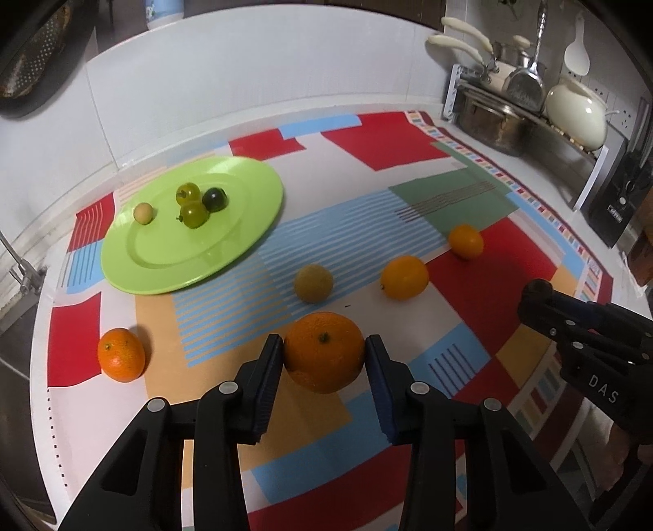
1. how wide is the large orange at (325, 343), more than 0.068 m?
no
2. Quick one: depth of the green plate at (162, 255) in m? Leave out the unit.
0.207
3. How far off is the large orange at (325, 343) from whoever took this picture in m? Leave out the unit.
0.099
